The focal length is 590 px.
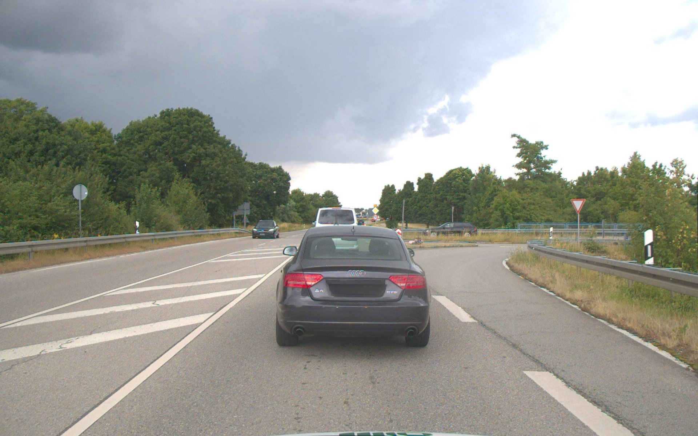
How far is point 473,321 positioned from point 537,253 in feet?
39.8

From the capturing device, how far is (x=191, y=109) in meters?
58.6

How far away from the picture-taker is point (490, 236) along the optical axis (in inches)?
1767

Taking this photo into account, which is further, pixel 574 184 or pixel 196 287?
pixel 574 184

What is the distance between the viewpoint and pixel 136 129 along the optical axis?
201 ft

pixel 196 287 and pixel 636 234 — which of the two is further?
pixel 636 234

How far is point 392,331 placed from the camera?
20.1 feet

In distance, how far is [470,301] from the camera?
11.0 m

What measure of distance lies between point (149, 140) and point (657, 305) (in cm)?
5714

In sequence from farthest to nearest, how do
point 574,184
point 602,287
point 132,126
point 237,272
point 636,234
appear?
point 574,184 > point 132,126 > point 636,234 > point 237,272 > point 602,287

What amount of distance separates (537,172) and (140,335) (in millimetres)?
57449

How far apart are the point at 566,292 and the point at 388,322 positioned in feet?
23.3

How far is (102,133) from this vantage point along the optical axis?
60842 millimetres

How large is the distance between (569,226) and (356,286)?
55314 millimetres

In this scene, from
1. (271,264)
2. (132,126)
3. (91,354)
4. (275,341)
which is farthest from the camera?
(132,126)

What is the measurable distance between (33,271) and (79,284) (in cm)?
451

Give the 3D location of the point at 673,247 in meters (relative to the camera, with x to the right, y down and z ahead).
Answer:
(13.07, 1.32, 24.10)

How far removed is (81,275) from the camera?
1543 cm

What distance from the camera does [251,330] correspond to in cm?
806

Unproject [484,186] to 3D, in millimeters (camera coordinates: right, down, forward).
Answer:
(17035, -3451, 77325)

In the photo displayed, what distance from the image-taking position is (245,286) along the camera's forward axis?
1327cm

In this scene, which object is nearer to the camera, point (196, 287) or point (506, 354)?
point (506, 354)

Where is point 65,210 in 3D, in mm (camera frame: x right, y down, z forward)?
(-11337, -138, 22999)
